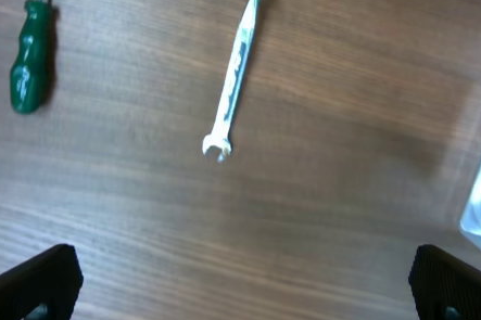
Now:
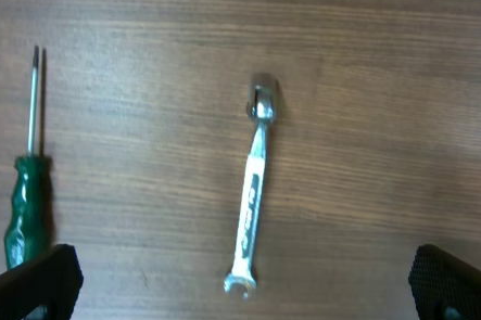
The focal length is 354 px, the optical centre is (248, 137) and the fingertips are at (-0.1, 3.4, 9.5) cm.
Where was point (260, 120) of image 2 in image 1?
out of view
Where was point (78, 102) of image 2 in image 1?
out of view
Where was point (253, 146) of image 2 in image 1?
[244, 17]
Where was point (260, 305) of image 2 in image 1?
[232, 169]
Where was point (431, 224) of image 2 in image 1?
[389, 119]
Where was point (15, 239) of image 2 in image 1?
[20, 74]
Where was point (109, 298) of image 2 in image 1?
[99, 147]
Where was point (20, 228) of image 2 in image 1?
[25, 64]
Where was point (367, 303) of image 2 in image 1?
[326, 181]
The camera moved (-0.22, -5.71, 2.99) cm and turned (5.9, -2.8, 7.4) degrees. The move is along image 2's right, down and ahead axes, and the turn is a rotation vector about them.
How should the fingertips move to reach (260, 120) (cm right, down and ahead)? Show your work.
Match in image 1: out of view, so can't triangulate
Depth by eye ≈ 19.1 cm
Right of the camera = (x − centre x) × depth ÷ focal length = (260 − 248) × 19.1 ÷ 354 = 0.6 cm
Down from the camera = (y − centre y) × depth ÷ focal length = (120 − 137) × 19.1 ÷ 354 = -0.9 cm
From the fingertips = (right, down, depth) − fingertips = (0.6, -0.9, 19.1) − (-0.1, 3.4, 9.5) = (0.7, -4.3, 9.6) cm
Between the fingers? no
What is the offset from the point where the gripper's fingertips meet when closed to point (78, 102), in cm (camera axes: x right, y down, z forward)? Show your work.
Match in image 1: out of view, so can't triangulate
Depth by eye ≈ 21.4 cm
Right of the camera = (x − centre x) × depth ÷ focal length = (78 − 248) × 21.4 ÷ 354 = -10.3 cm
Down from the camera = (y − centre y) × depth ÷ focal length = (102 − 137) × 21.4 ÷ 354 = -2.1 cm
From the fingertips = (right, down, depth) − fingertips = (-10.3, -2.1, 21.4) − (-0.1, 3.4, 9.5) = (-10.2, -5.5, 11.9) cm
Between the fingers? no
